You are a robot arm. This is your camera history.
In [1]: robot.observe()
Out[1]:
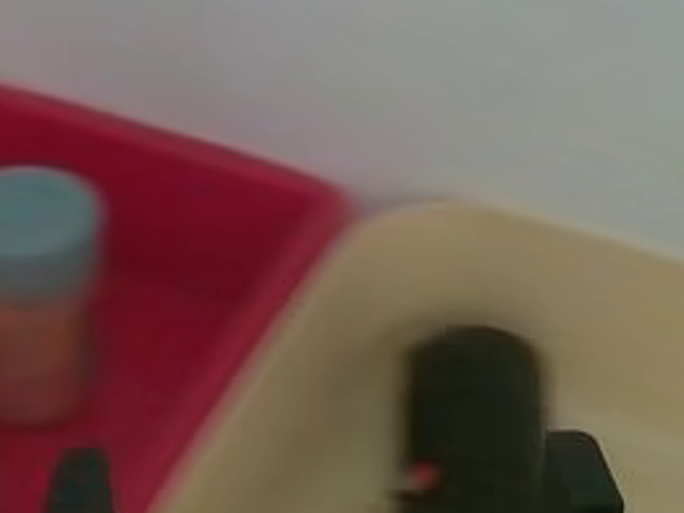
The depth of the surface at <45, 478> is 34.2 cm.
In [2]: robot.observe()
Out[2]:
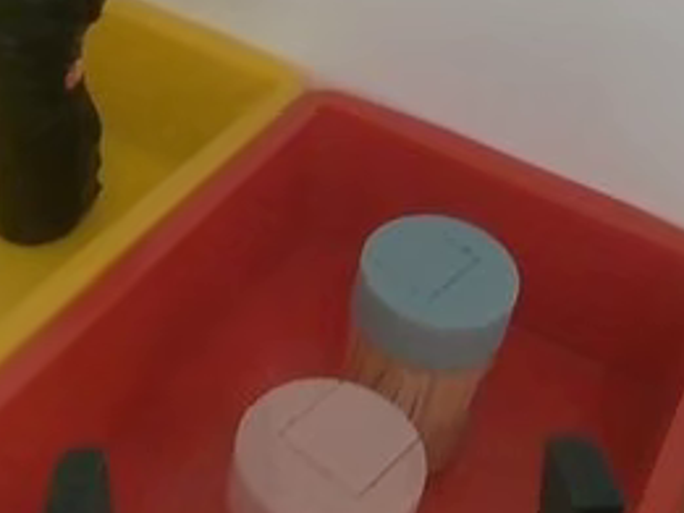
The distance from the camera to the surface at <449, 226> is 33.3 cm.
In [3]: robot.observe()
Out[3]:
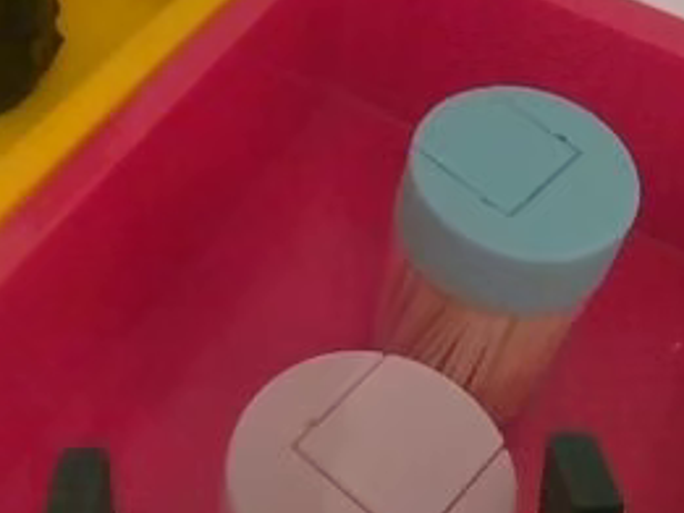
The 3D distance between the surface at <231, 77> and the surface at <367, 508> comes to 13.3 cm.
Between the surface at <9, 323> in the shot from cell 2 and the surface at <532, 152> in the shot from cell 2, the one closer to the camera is the surface at <9, 323> in the shot from cell 2.
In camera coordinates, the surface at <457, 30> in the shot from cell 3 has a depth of 30.0 cm.
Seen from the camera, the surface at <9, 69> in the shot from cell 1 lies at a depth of 41.1 cm.
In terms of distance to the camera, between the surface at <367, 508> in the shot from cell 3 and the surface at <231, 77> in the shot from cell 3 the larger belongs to the surface at <231, 77> in the shot from cell 3.
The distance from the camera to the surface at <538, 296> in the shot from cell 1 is 37.6 cm.
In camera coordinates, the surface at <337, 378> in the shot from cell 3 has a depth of 18.3 cm.
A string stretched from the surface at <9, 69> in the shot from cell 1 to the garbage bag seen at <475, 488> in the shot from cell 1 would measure 24.6 cm.
